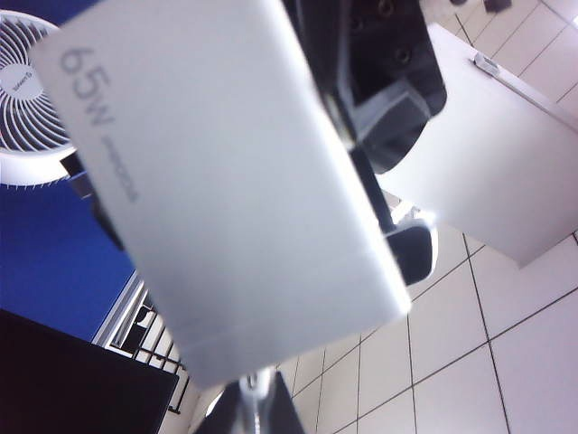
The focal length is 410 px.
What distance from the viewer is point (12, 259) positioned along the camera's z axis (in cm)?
58.2

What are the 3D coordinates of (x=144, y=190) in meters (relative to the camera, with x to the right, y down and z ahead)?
(-0.026, -0.004, 0.072)

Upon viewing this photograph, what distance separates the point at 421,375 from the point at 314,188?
2.220 meters

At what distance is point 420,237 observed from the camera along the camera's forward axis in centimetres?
16.7

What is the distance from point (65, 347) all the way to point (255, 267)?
0.426 metres

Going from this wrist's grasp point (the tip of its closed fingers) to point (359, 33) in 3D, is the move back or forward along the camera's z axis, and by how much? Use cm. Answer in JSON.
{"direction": "forward", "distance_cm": 3.9}

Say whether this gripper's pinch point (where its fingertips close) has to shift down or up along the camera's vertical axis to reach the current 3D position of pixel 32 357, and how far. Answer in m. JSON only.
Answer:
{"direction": "down", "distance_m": 0.099}

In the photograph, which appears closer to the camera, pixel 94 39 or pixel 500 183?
pixel 94 39

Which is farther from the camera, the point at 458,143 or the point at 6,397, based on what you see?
the point at 458,143

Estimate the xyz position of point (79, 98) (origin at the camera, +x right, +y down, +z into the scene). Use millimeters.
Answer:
(-37, -20, 71)

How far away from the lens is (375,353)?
2.503m

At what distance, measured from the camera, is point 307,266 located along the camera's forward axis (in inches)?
2.76

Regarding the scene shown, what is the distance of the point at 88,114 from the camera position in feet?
0.234

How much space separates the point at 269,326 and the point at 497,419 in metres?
1.833

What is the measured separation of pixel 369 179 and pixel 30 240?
599 millimetres

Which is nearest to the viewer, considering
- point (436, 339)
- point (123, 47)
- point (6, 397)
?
point (123, 47)

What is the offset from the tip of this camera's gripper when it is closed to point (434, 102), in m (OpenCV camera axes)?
(0.059, -0.077, 0.050)

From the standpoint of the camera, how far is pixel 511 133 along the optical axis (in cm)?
146.8

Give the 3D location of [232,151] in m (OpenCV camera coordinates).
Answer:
(-0.010, -0.011, 0.068)

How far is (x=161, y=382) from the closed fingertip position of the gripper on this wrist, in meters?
0.384

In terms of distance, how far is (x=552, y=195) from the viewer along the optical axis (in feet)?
5.176

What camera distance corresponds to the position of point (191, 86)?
0.068m

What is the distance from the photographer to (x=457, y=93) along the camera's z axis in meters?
1.423

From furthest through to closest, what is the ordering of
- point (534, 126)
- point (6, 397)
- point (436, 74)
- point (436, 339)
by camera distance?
point (436, 339), point (534, 126), point (6, 397), point (436, 74)

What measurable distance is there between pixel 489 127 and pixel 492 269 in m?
0.776

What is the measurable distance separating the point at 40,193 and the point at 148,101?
2.276 ft

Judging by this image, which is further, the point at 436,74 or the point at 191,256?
the point at 436,74
